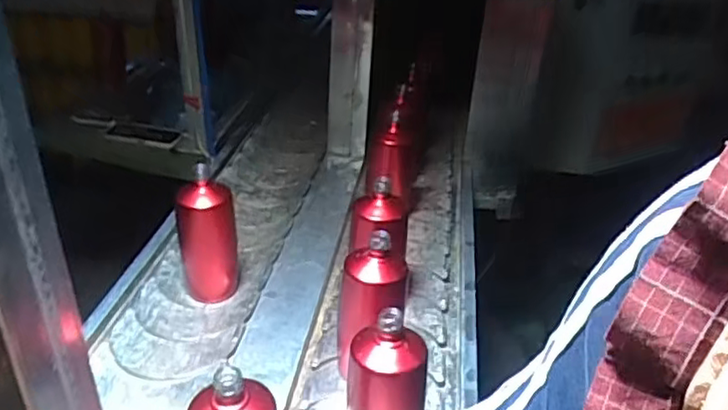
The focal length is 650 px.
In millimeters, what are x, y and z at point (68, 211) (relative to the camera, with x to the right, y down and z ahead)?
(-833, 18, 1828)

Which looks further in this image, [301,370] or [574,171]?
[574,171]

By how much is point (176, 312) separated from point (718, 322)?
33.84 inches

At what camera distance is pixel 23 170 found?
0.305 meters

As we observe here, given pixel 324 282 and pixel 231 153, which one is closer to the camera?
pixel 324 282

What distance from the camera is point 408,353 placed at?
63.8 centimetres

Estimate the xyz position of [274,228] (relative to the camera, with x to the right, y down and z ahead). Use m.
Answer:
(-0.161, 0.041, 1.159)

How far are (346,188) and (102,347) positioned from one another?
555 millimetres

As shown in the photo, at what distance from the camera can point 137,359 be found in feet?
2.791

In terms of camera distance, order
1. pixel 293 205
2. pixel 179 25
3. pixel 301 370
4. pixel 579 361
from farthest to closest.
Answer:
1. pixel 179 25
2. pixel 293 205
3. pixel 301 370
4. pixel 579 361

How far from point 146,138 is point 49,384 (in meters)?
1.154

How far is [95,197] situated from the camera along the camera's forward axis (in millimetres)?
1740

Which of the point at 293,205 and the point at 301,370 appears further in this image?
the point at 293,205

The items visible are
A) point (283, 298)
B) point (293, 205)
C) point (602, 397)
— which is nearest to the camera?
point (602, 397)

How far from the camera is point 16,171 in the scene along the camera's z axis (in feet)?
0.980

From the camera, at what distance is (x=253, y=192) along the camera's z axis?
4.185 ft

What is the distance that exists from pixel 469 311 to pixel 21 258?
732 millimetres

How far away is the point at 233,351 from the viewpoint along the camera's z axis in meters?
0.880

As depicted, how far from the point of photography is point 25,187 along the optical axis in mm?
306

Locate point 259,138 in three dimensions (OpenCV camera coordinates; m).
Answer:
(-0.235, -0.150, 1.463)

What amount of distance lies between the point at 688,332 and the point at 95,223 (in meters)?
1.880

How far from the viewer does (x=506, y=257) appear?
179.4cm
